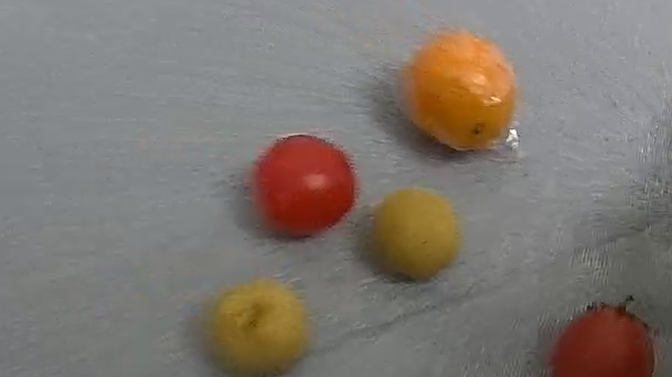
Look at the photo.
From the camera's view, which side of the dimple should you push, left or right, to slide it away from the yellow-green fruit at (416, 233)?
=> right
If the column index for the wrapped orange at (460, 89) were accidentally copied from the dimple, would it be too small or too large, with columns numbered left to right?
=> too small
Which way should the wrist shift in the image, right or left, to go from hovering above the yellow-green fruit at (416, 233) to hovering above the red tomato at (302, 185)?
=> left
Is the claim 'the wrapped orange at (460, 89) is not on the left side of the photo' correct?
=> yes
